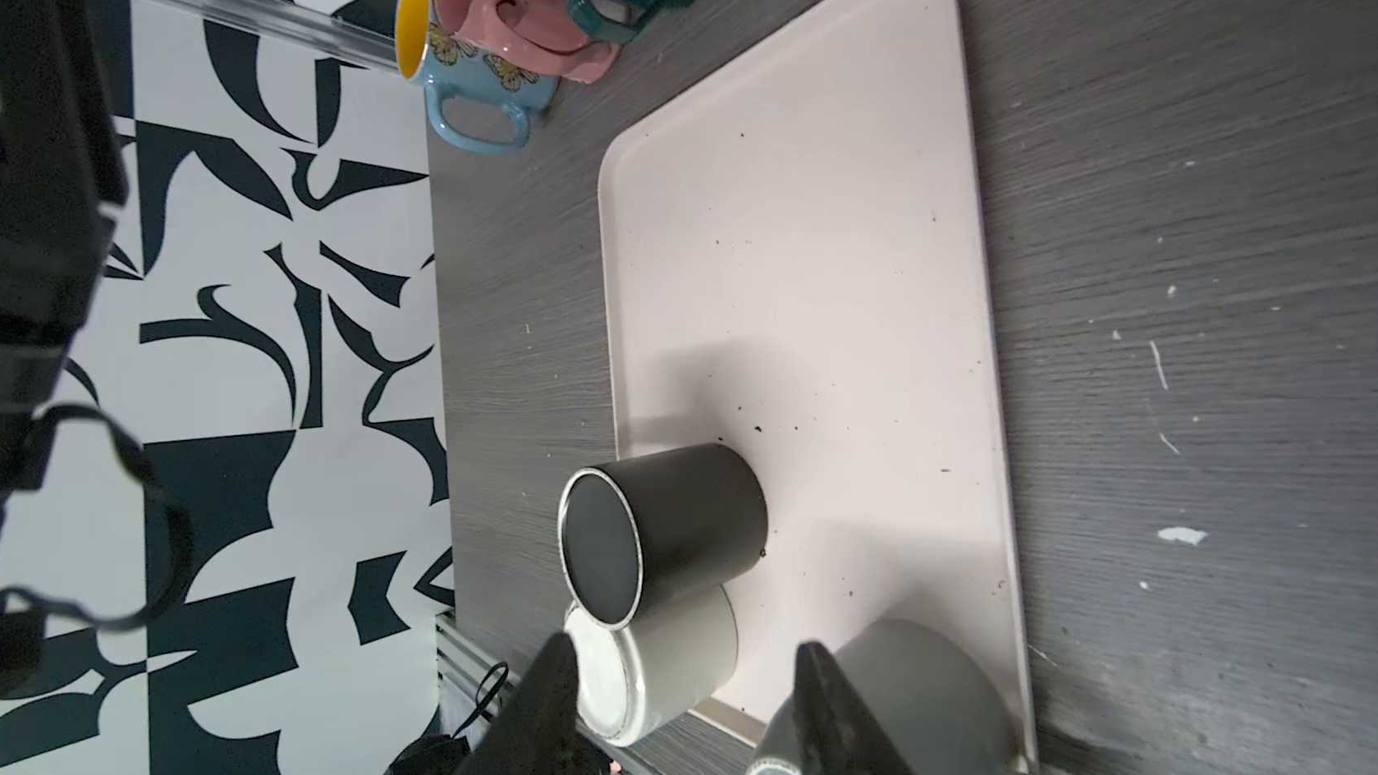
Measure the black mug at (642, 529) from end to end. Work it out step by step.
Actual size ≈ 12.1 cm
Edge pixels: (562, 565), (756, 480)
Size in the image = √((756 − 562)² + (565 − 480)²) = 212 px
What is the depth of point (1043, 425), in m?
0.227
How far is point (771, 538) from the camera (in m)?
0.330
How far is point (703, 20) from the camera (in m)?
0.364
